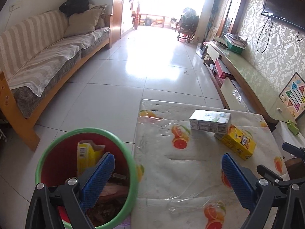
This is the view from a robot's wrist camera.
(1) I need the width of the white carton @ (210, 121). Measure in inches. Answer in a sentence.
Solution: From the image, the width of the white carton @ (210, 121) is estimated at 2.4in.
